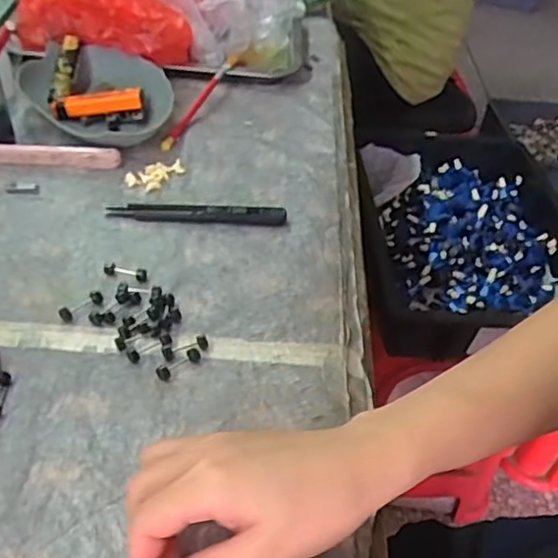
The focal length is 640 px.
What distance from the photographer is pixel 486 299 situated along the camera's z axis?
831 mm

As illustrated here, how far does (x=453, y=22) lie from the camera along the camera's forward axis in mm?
1142

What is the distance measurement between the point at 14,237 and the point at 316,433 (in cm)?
29.9

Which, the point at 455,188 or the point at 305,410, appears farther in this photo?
the point at 455,188

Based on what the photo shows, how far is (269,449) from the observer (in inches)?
10.85

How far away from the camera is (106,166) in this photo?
548 mm

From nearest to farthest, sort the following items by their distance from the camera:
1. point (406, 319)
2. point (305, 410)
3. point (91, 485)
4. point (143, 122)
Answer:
point (91, 485)
point (305, 410)
point (143, 122)
point (406, 319)

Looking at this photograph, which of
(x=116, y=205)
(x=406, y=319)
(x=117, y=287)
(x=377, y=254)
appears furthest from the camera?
(x=377, y=254)

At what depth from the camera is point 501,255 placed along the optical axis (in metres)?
0.886

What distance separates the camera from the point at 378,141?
1.034 m

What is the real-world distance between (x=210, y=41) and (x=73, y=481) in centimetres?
48.9

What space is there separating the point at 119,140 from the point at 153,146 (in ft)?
0.102

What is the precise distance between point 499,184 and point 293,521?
0.857 metres

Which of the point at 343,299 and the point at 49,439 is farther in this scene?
the point at 343,299

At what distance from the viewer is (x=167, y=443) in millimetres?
302

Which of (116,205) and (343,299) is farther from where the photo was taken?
(116,205)

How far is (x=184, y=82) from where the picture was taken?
0.675m

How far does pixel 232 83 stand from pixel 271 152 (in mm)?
120

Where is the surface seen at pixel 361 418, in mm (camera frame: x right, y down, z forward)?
(40, 68, 305)

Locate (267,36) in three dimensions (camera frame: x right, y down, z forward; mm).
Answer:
(-11, -244, 679)

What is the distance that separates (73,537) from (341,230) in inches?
12.07

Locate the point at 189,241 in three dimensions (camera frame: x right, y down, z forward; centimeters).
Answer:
(-6.7, -2.7, 48.5)

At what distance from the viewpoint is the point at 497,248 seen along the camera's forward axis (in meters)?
0.892
